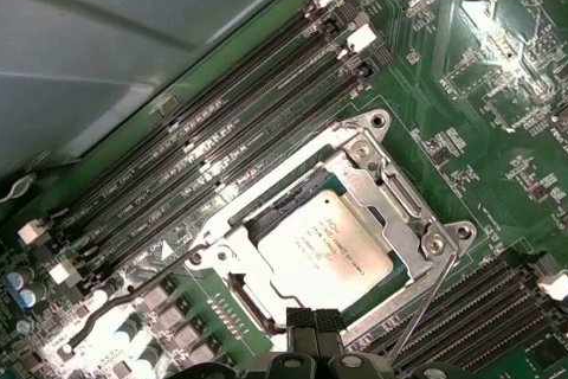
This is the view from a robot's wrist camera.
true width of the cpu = 4.2cm
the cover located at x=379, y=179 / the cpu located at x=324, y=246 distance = 3.4cm
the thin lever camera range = 17.3cm
